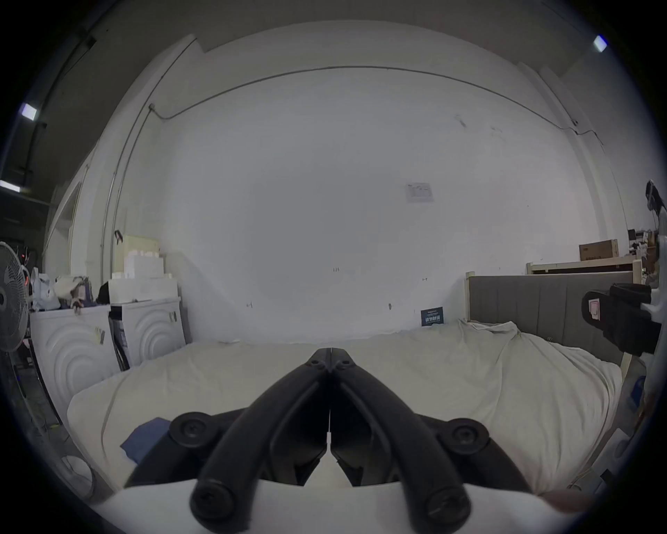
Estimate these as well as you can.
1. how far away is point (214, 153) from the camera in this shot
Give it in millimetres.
1374 millimetres
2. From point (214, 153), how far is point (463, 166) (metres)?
2.210 metres
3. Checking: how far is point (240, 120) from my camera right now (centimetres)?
138.0 centimetres
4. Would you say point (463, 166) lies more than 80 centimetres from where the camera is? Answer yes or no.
yes
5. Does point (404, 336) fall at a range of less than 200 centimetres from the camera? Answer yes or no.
yes
